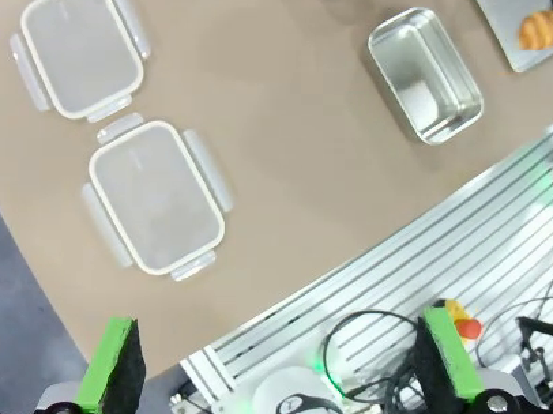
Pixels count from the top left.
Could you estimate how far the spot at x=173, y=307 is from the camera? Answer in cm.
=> Maybe 65.2 cm.
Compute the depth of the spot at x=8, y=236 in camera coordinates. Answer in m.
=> 1.348 m or so.
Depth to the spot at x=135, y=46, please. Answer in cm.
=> Estimated at 62.8 cm.
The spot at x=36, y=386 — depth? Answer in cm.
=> Roughly 137.0 cm.
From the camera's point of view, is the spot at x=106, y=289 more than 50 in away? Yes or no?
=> no
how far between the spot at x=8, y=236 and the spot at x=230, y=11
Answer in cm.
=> My estimate is 108.3 cm.
